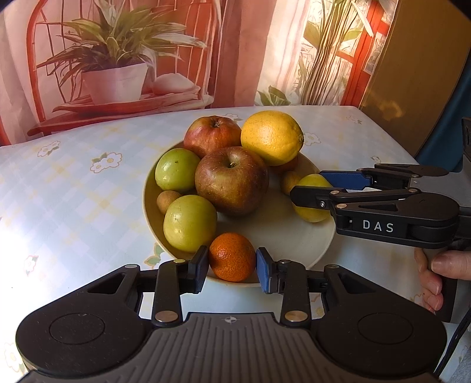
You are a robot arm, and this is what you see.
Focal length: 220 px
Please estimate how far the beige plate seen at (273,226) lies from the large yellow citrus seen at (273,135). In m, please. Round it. Close to 0.09m.
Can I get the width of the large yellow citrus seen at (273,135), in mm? Looks like 59mm.
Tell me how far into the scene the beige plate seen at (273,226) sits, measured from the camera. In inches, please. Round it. Close to 9in.
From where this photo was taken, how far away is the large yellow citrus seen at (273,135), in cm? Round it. I'd say 19cm.
